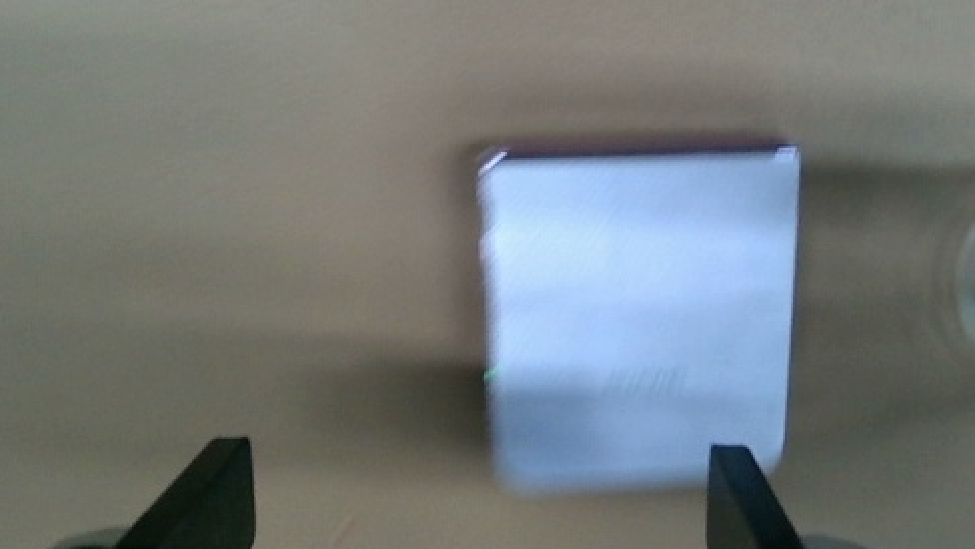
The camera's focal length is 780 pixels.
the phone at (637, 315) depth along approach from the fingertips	27 millimeters.
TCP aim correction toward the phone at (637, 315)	35 millimeters to the right and 24 millimeters up.
